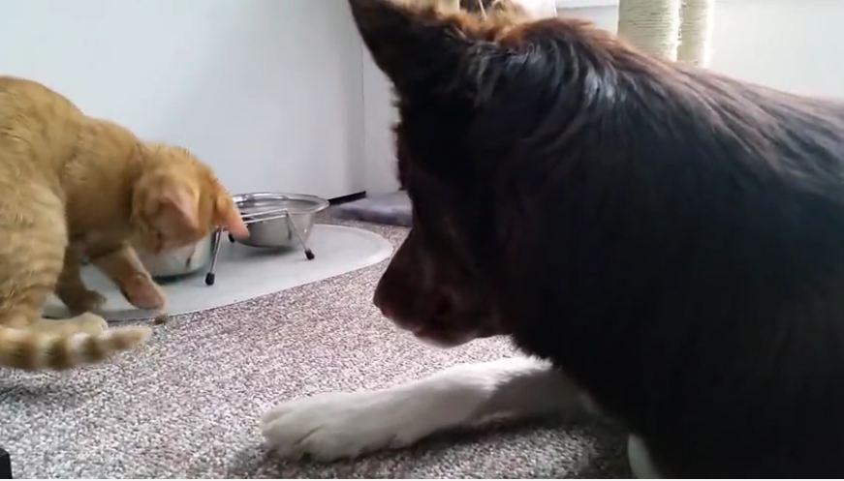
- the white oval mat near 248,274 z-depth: 1.90 meters.
